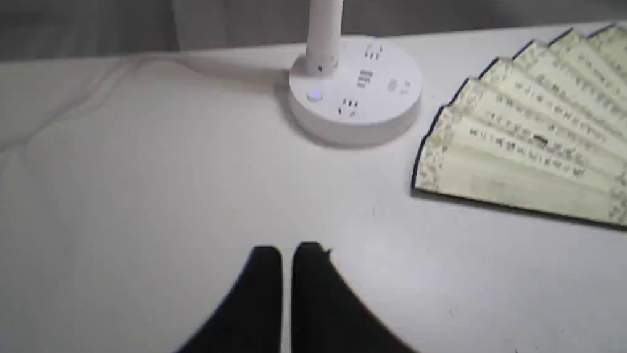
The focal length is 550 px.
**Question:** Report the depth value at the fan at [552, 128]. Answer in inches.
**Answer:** 23.0

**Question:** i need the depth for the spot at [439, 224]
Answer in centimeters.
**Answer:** 51.4

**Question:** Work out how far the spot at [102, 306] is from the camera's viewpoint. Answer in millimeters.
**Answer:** 458

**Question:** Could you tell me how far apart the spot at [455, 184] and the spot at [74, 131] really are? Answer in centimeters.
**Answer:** 39.8

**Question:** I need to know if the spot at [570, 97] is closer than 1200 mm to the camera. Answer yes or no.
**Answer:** Yes.

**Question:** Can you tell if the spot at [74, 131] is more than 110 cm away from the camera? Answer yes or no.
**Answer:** No.

